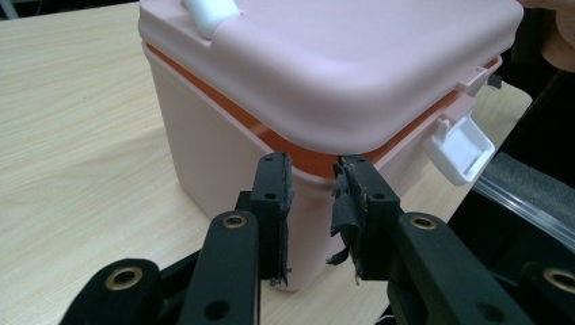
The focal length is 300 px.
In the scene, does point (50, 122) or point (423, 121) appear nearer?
point (423, 121)

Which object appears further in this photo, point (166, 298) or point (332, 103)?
point (332, 103)

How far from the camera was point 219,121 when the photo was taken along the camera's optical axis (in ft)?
0.432

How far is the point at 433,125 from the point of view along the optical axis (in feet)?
0.500

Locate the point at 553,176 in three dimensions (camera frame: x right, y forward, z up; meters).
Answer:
(1.071, 1.174, -0.057)

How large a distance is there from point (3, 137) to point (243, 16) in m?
0.295

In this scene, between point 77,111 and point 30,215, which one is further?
point 77,111

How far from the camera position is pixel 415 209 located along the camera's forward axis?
0.891ft

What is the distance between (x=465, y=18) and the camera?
153 millimetres

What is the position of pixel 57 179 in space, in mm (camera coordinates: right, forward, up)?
(-193, 245, -14)

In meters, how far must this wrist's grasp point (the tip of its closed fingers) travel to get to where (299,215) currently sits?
0.022

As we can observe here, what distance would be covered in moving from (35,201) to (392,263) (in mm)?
272

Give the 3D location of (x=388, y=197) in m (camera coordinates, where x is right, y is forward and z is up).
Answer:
(0.026, 0.076, -0.009)

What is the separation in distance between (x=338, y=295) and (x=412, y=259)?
165 millimetres

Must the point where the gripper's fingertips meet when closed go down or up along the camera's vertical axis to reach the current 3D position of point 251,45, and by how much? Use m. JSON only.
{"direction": "up", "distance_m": 0.041}

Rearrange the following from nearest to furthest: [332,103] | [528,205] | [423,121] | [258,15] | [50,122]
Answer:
[332,103] < [258,15] < [423,121] < [50,122] < [528,205]

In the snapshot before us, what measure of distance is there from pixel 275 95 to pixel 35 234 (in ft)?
0.737

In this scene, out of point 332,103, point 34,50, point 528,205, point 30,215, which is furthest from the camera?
point 528,205

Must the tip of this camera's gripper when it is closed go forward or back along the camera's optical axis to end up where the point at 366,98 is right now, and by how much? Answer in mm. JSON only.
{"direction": "back", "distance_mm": 22}

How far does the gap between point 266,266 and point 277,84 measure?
55 millimetres

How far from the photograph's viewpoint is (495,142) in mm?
358

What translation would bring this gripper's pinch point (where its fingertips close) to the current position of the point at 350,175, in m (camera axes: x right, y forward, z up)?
(0.009, -0.021, -0.002)

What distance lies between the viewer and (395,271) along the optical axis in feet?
0.248

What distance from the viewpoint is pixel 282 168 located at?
93mm

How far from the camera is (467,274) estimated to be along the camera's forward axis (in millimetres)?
54

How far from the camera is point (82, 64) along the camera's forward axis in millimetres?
369

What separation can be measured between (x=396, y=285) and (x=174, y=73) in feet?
0.447
